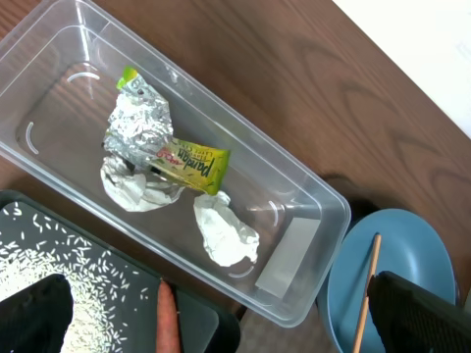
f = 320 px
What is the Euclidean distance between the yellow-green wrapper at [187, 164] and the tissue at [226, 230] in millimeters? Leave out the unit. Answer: 79
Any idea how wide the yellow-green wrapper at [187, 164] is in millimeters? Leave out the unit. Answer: 69
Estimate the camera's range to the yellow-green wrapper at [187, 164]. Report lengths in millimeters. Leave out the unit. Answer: 319
